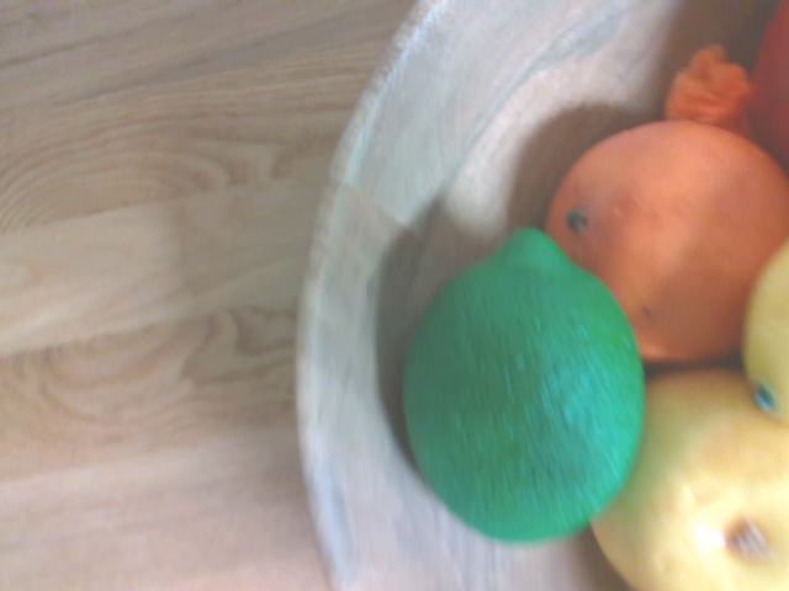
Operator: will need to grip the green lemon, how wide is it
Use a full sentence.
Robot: Measured across, the green lemon comes to 2.8 inches.
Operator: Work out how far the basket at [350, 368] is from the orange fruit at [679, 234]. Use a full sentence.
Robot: Measured point to point, the basket and the orange fruit are 3.9 inches apart.
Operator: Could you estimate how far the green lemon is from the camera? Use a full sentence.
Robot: The green lemon lies at roughly 7.6 inches from the camera.
